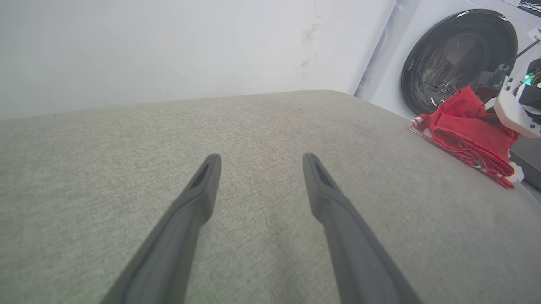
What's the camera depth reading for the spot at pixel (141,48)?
Depth: 396 millimetres.
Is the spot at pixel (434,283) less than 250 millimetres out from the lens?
yes
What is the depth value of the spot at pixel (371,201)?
Looks like 189 millimetres.
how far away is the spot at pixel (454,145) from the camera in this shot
That's 341 millimetres.
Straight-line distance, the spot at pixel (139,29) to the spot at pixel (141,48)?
roughly 35 millimetres
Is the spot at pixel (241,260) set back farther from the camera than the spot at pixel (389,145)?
no
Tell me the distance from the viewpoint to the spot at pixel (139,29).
Depth: 378 millimetres.
